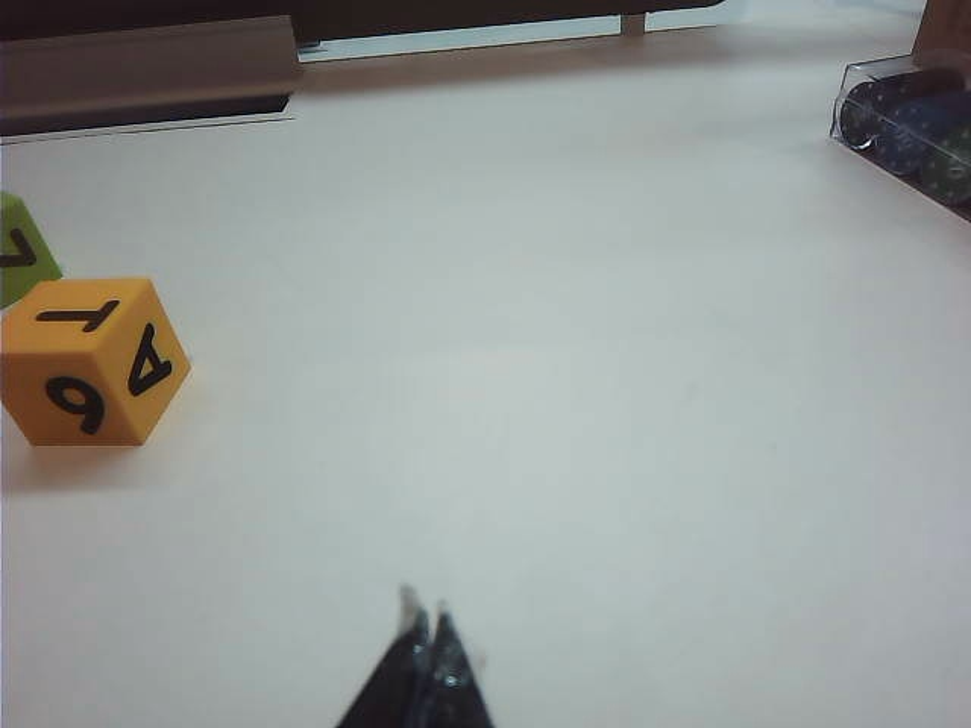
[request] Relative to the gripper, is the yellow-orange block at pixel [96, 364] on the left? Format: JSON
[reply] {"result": true}
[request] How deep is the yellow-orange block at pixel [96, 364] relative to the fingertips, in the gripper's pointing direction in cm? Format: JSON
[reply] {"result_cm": 15.6}
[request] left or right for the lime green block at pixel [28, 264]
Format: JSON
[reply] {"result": "left"}
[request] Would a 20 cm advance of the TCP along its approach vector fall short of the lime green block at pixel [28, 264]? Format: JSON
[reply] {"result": true}
